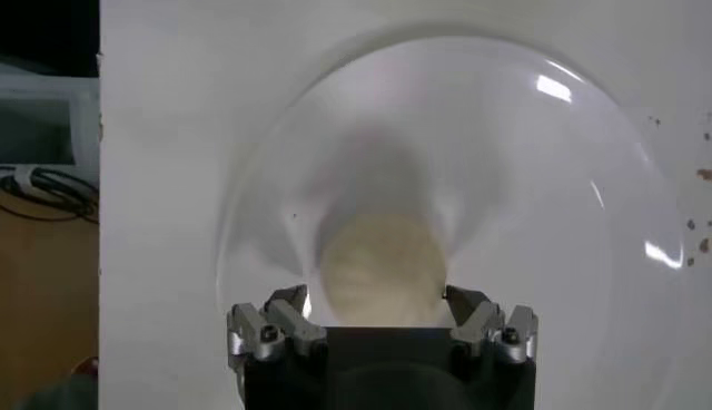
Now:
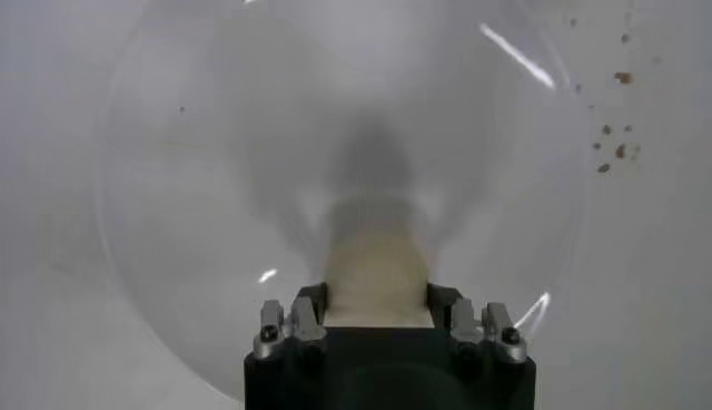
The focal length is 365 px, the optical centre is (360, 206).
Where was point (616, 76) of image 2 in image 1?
[699, 172]
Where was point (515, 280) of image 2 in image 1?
[606, 374]
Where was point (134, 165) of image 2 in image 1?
[247, 272]
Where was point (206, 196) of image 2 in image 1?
[313, 299]
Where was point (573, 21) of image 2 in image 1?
[658, 121]
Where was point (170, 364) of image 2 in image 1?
out of view
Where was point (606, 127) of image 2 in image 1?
[691, 222]
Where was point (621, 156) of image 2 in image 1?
[704, 250]
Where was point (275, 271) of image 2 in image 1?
hidden
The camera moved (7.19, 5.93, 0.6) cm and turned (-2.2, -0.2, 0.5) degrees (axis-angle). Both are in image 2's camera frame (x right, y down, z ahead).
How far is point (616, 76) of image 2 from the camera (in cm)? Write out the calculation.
Match in image 1: (699, 172)
Lens distortion: small
With the camera's turn undone = (699, 172) rotated by (2.2, 0.2, -0.5) degrees = (703, 155)
Shift in x = 703 - 616 = 87 px
Pixels from centre = 703 - 360 = 343 px
Depth = (focal length · move right - pixels from centre · move ahead) / shift = (365 · 7.19 - 343 · 0.6) / 87 = (2624.35 - 205.8) / 87 = 2418.55 / 87 = 27.8 cm
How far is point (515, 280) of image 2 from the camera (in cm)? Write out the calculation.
Match in image 1: (606, 374)
Lens distortion: small
With the camera's turn undone = (606, 374) rotated by (2.2, 0.2, -0.5) degrees = (605, 356)
Shift in x = 605 - 515 = 90 px
Pixels from centre = 605 - 360 = 245 px
Depth = (focal length · move right - pixels from centre · move ahead) / shift = (365 · 7.19 - 245 · 0.6) / 90 = (2624.35 - 147) / 90 = 2477.35 / 90 = 27.5 cm
